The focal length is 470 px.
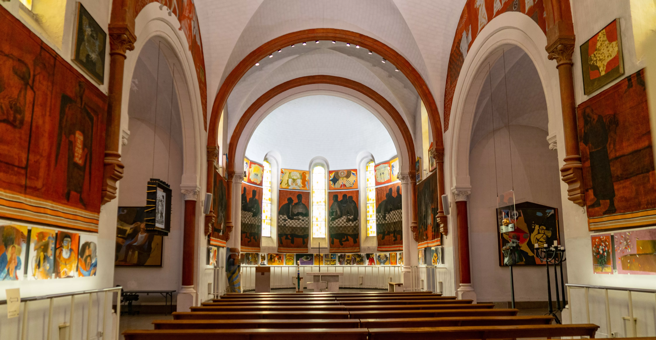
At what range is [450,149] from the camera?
13500 millimetres

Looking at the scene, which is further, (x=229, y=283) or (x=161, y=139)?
(x=229, y=283)

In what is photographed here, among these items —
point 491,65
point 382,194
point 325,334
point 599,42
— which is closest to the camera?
point 325,334

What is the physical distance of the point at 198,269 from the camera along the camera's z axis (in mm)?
12797

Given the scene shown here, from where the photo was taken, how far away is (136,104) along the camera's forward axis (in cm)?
1291

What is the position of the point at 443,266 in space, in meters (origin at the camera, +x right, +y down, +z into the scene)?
(3.52, 2.96, 14.28)

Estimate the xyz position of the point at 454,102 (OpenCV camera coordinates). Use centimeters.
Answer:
(357, -190, 1316)

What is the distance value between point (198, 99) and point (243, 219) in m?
10.8

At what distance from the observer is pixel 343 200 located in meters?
26.1

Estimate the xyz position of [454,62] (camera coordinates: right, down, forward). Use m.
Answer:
(3.64, -3.11, 13.46)

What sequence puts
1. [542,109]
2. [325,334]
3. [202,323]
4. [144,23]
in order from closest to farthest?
[325,334], [202,323], [144,23], [542,109]

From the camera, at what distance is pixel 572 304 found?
21.8 ft

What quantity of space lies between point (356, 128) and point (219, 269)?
1291 cm

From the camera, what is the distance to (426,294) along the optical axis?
10781 millimetres

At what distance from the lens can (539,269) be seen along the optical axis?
44.3 ft

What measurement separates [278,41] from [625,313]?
41.0 feet

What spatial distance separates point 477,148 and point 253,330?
1118 centimetres

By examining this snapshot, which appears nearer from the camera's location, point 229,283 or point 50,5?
point 50,5

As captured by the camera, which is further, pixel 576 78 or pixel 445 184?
pixel 445 184

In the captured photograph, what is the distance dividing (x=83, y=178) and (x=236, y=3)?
8.69 meters

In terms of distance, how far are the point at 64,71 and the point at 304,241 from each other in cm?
2041

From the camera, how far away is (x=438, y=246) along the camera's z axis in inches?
581

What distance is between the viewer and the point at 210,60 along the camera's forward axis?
1385 cm
